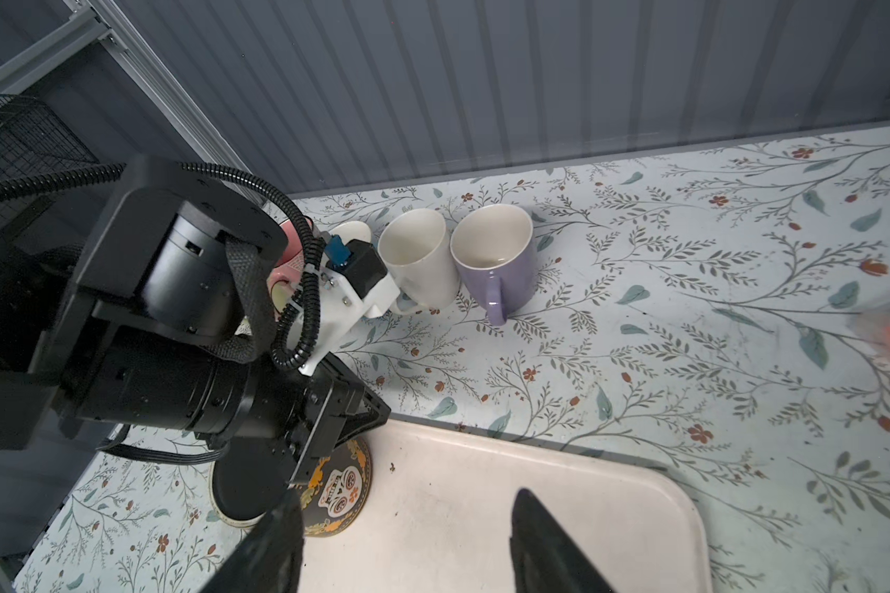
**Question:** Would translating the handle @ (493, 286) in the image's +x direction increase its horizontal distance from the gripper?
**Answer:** yep

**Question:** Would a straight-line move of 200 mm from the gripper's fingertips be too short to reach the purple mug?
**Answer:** yep

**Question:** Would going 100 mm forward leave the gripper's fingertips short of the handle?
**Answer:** yep

